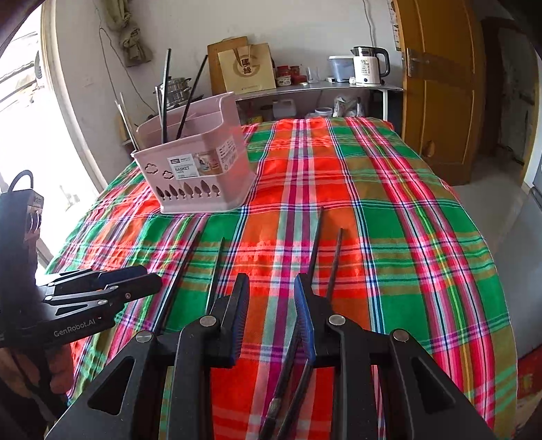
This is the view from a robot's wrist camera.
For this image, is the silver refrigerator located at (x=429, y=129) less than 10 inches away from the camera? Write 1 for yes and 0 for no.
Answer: The camera can't see the silver refrigerator from here.
